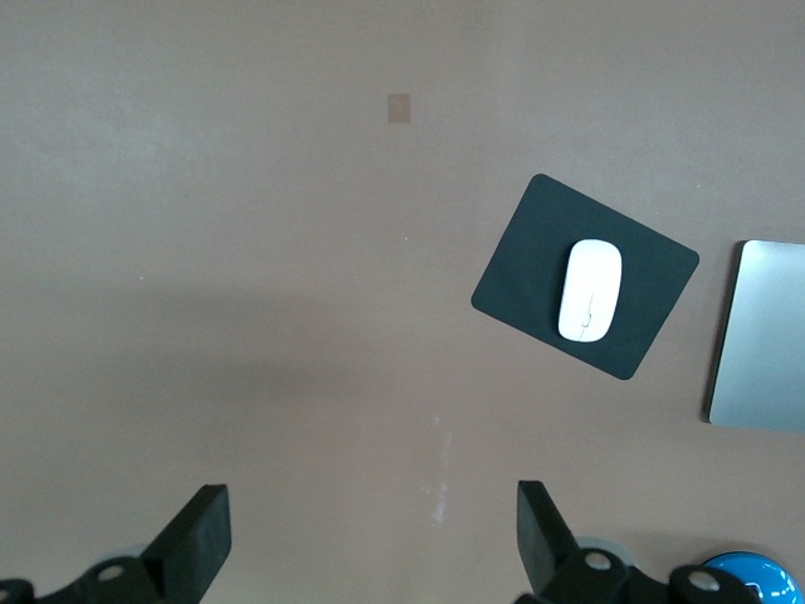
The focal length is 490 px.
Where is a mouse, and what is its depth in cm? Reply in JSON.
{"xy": [591, 292], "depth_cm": 52.6}
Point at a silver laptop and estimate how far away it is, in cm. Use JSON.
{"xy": [759, 390], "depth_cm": 54.4}
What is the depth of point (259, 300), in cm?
55.7
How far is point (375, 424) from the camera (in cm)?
57.8
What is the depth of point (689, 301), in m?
0.540
